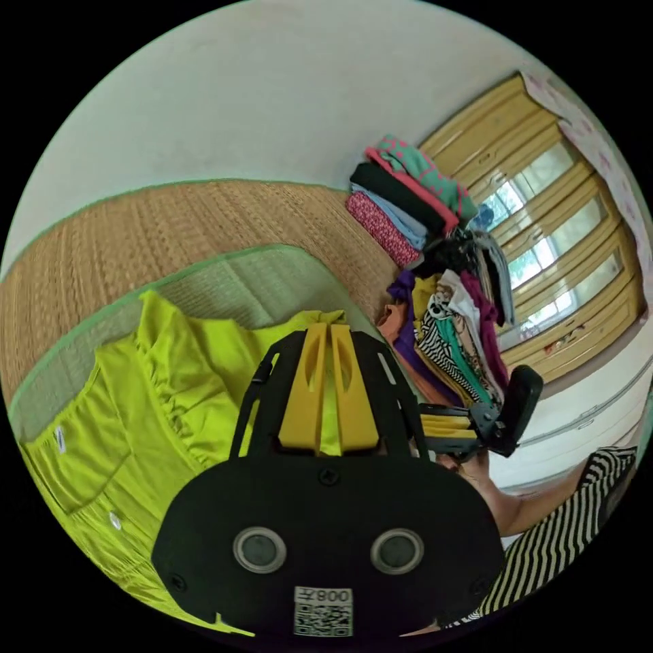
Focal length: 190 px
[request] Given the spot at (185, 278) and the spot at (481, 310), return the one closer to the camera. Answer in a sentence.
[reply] Between the spot at (185, 278) and the spot at (481, 310), the one closer to the camera is the spot at (185, 278).
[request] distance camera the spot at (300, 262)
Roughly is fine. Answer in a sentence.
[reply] The spot at (300, 262) sits 18 inches from the camera.
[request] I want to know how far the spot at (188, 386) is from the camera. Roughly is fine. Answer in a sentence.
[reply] From the viewpoint of this photo, the spot at (188, 386) is 8 inches away.
